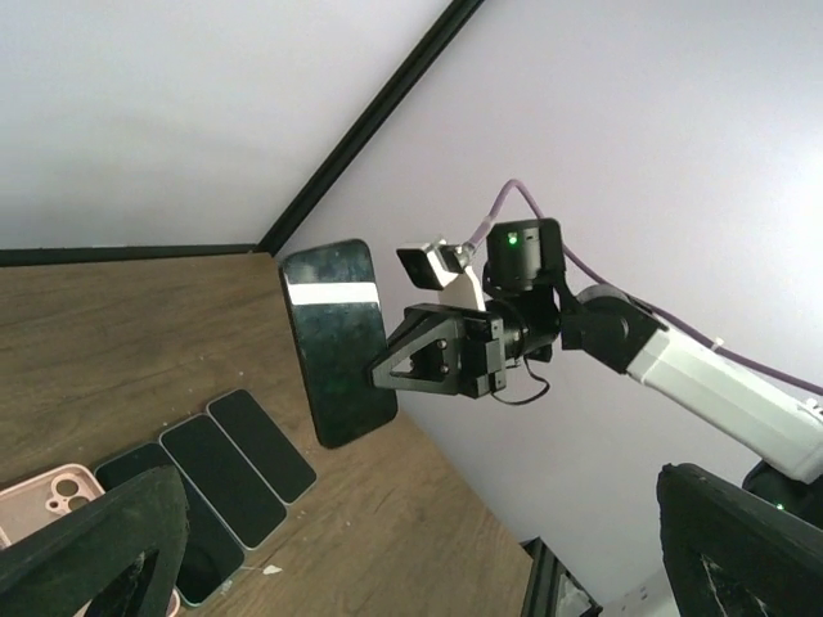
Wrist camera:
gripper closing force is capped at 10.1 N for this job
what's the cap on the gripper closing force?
the closing force is capped at 10.1 N.
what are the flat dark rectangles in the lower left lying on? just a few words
the brown wood-look surface
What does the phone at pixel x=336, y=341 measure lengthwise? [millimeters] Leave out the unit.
142
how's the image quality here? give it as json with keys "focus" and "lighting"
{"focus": "mostly sharp, slightly grainy", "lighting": "fairly even indoor light"}
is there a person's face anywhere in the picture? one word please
no
